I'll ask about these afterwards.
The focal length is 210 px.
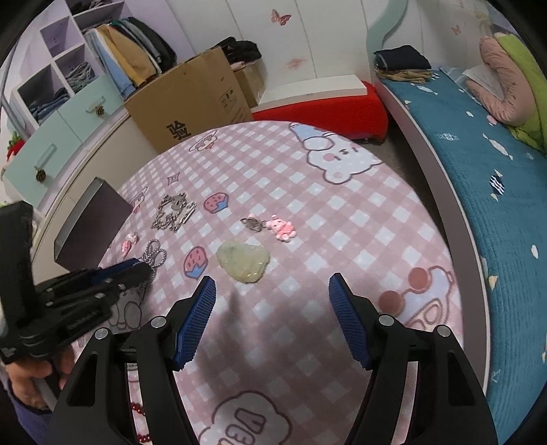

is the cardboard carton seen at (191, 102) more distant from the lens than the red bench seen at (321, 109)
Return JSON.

{"value": false}

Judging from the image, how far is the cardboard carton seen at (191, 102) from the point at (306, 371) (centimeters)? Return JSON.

{"value_cm": 91.1}

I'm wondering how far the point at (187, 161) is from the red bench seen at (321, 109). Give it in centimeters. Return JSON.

{"value_cm": 99.7}

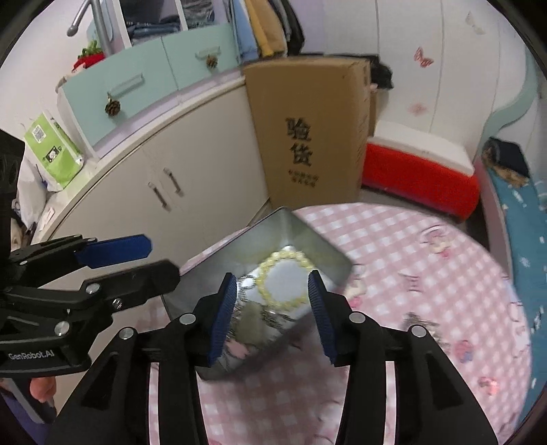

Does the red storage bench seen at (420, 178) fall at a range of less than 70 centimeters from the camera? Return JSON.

{"value": false}

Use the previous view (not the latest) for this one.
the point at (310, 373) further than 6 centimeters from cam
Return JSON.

{"value": true}

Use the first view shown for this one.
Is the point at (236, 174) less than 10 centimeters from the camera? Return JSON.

{"value": false}

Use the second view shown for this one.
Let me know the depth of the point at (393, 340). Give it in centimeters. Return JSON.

{"value_cm": 6.3}

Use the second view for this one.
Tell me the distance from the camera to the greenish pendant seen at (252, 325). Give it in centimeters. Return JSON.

{"value_cm": 19.2}

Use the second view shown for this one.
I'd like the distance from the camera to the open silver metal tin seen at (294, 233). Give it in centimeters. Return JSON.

{"value_cm": 21.9}

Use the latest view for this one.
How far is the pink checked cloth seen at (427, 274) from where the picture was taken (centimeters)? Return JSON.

{"value_cm": 19.3}

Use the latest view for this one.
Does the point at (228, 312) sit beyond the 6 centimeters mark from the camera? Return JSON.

{"value": true}

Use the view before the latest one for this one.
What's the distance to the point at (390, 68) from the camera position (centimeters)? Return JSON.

{"value_cm": 75.6}

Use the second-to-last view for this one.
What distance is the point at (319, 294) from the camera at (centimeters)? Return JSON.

{"value_cm": 12.9}

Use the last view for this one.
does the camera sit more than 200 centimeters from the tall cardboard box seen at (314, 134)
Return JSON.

{"value": false}

